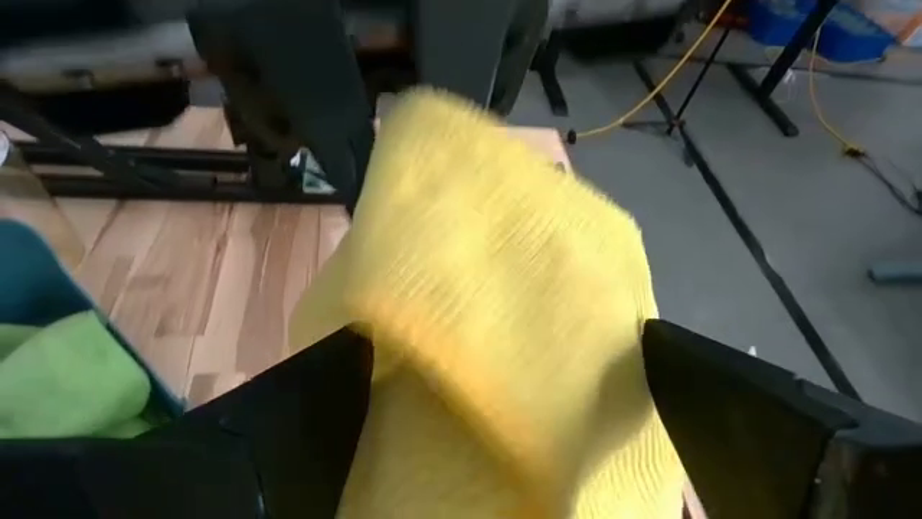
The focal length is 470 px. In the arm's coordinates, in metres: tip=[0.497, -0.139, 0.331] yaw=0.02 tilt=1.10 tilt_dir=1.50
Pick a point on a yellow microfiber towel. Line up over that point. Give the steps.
Yellow microfiber towel: at (484, 274)
Going straight down, the gripper lands at: (514, 341)
Gap right in the picture ≈ -0.010 m
Gap up in the picture ≈ 0.005 m
Picture right, in the arm's axes = (cos(yaw), sin(yaw)) = (cos(0.02), sin(0.02)) = (1.000, 0.020)
Picture up, in the arm's axes = (-sin(yaw), cos(yaw)) = (-0.020, 1.000)
Move = gap right · picture right + gap up · picture up = -0.010 · (1.000, 0.020) + 0.005 · (-0.020, 1.000) = (-0.010, 0.005) m
Target = tip + move = (0.497, -0.139) + (-0.010, 0.005) = (0.487, -0.134) m
Distance to move = √((-0.010)² + 0.005²) = 0.011 m
Lined up before the move (within 0.02 m)? 0.011 < 0.02, so yes
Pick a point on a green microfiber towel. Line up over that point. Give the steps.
Green microfiber towel: at (75, 384)
Going straight down, the gripper lands at: (514, 341)
Gap right in the picture ≈ -0.238 m
Gap up in the picture ≈ 0.089 m (measured in the arm's xy plane; from this camera angle, the point appears below the landing spot)
Picture right, in the arm's axes = (cos(yaw), sin(yaw)) = (cos(0.02), sin(0.02)) = (1.000, 0.020)
Picture up, in the arm's axes = (-sin(yaw), cos(yaw)) = (-0.020, 1.000)
Move = gap right · picture right + gap up · picture up = -0.238 · (1.000, 0.020) + 0.089 · (-0.020, 1.000) = (-0.240, 0.084) m
Target = tip + move = (0.497, -0.139) + (-0.240, 0.084) = (0.257, -0.055) m
Distance to move = √((-0.240)² + 0.084²) = 0.254 m
Lined up before the move (within 0.02 m)? 0.254 ≥ 0.02, so no
